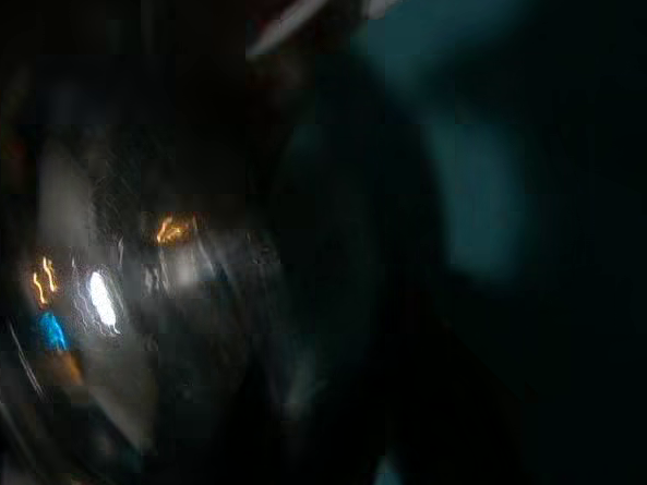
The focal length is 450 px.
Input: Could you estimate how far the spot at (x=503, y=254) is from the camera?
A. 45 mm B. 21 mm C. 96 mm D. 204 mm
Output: C
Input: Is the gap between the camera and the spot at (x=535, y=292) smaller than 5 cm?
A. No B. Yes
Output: A
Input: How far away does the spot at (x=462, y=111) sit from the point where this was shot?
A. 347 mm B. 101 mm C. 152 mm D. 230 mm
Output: B
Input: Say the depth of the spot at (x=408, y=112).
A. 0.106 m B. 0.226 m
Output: A
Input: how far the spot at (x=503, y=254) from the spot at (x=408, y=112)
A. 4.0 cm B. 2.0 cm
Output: A
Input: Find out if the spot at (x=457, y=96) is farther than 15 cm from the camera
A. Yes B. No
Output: B
